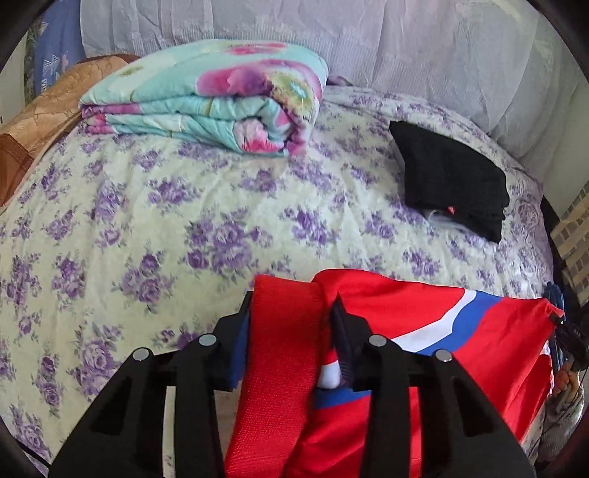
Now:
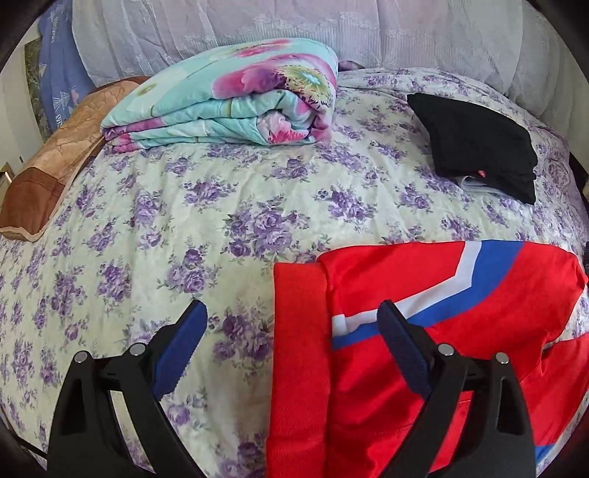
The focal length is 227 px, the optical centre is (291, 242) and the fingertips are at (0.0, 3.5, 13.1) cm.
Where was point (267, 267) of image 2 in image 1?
[223, 284]
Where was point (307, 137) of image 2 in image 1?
[282, 150]
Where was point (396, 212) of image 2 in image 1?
[359, 240]
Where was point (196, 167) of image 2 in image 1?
[165, 164]
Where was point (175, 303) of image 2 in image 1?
[128, 310]
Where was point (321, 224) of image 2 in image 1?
[283, 245]
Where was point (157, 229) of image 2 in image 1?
[116, 227]
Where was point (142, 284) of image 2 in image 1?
[96, 284]
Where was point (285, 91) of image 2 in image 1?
[268, 99]
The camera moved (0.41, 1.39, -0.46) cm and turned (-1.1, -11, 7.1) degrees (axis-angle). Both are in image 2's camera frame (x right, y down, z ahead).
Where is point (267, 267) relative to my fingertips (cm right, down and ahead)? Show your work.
Same point in image 1: (223, 284)
Lens distortion: too large to triangulate
Estimated depth ≈ 18.3 cm
Right of the camera = (x − centre x) × depth ÷ focal length = (267 − 291) × 18.3 ÷ 227 = -1.9 cm
Down from the camera = (y − centre y) × depth ÷ focal length = (267 − 242) × 18.3 ÷ 227 = 2.0 cm
Offset = (right, down, depth) − fingertips = (-1.9, 2.0, 18.3) − (0.0, 3.5, 13.1) = (-1.9, -1.5, 5.2) cm
Would the fingertips close on that exact spot? no
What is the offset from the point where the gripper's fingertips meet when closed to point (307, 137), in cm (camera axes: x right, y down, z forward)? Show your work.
Same point in image 1: (282, 150)
Lens distortion: small
With the camera's turn undone = (282, 150) rotated by (1.1, 11, -7.1) degrees = (314, 143)
Parallax in x = 314 − 307 = 7 px, too small to triangulate
Estimated depth ≈ 29.0 cm
Right of the camera ≈ 2.2 cm
Down from the camera ≈ -14.5 cm
Offset = (right, down, depth) − fingertips = (2.2, -14.5, 29.0) − (0.0, 3.5, 13.1) = (2.2, -18.0, 15.9) cm
Would the fingertips close on that exact spot? no
